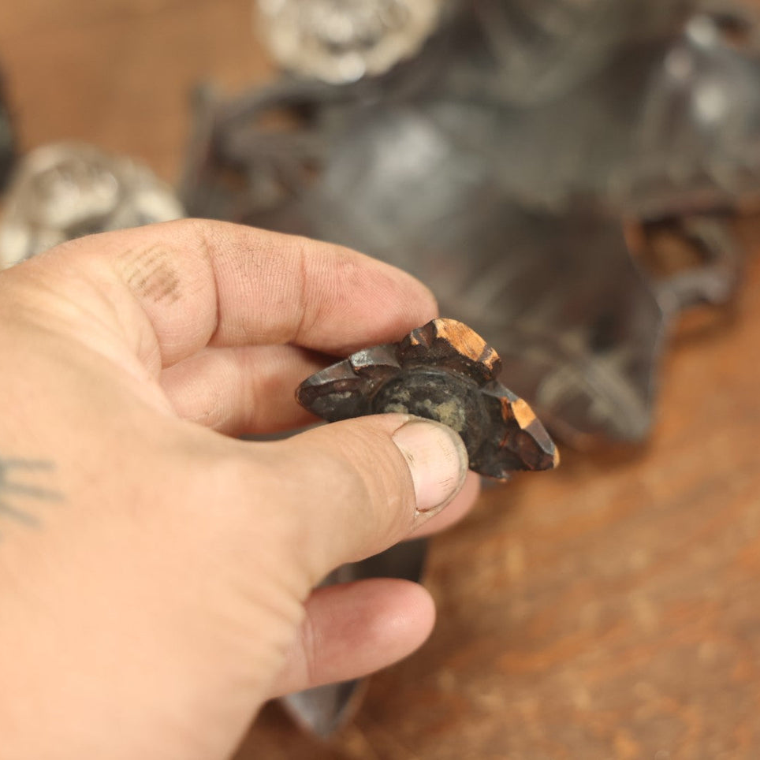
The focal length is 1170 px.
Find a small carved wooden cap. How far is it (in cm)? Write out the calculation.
Pixel: (439, 394)
Endpoints: (322, 369), (553, 442)
Apparent size = √((553 − 322)² + (442 − 369)²) = 242 px
Real size ≈ 4.2 cm
Depth = focal length × real size / apparent size = 1170 × 4.2 / 242 = 20.3 cm
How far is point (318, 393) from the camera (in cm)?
20.5
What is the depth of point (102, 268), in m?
0.19
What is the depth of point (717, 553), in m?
0.28
